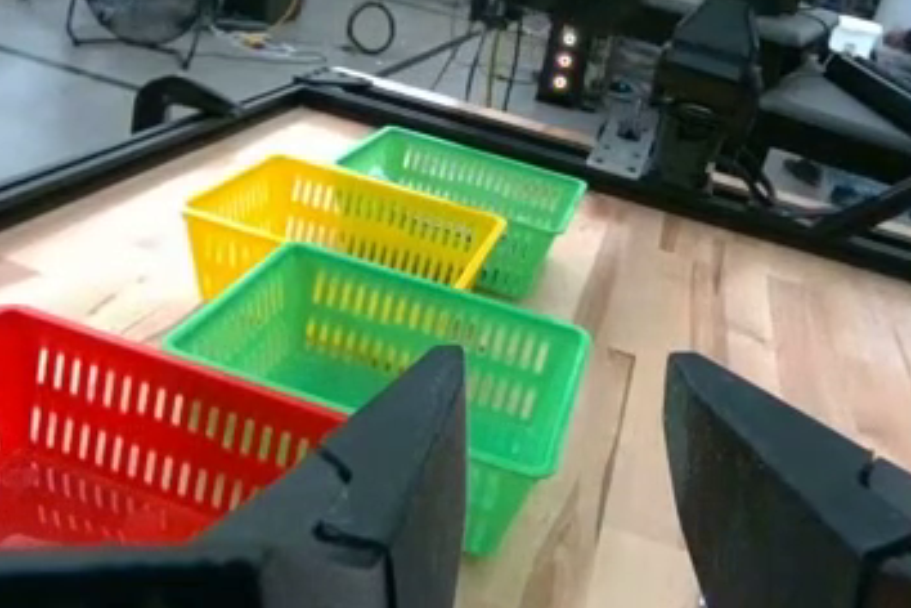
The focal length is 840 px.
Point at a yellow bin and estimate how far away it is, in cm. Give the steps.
Position in the image: (294, 202)
Edge pixels: (189, 228), (500, 216)
Span in the image = sqrt((500 - 189)^2 + (228 - 216)^2) = 311 px
Physical span ≈ 19.4 cm
Depth = focal length * physical span / span in the image = 840 * 19.4 / 311 = 52.4 cm
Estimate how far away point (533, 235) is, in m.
0.619
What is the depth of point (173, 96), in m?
0.758
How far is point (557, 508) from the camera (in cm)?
42.7
